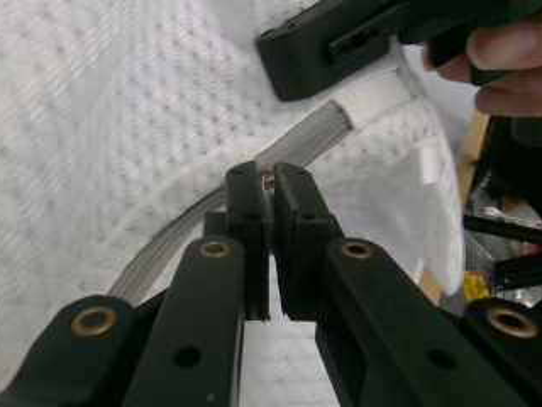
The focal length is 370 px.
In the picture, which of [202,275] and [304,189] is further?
[304,189]

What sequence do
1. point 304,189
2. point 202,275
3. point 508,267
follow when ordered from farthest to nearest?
point 508,267, point 304,189, point 202,275

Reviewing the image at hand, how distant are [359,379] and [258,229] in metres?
0.036

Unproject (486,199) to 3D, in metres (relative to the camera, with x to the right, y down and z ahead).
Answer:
(0.845, -0.017, 1.514)

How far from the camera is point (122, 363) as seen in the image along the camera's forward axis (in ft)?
0.174

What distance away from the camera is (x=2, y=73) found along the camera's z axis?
4.36 inches

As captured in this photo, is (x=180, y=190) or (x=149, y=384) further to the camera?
(x=180, y=190)

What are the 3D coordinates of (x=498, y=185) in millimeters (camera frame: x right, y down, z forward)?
(875, -69, 1489)

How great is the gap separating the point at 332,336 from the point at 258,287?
0.066 ft

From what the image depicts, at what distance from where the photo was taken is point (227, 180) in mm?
102

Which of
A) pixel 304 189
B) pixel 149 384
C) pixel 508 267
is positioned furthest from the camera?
pixel 508 267

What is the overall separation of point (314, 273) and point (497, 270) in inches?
57.72

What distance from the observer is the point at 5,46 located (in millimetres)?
114

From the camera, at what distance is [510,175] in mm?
1339

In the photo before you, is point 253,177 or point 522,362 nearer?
point 522,362

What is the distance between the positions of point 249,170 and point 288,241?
3.2 cm

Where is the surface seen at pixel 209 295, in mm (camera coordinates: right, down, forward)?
(-11, 16, 63)

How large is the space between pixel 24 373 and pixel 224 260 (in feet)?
0.123

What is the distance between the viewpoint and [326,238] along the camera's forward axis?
0.269 ft

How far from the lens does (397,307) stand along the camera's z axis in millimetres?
61

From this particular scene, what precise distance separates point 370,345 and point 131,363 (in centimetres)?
3.8

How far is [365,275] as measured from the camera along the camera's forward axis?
69mm

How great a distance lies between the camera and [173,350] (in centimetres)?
5.1
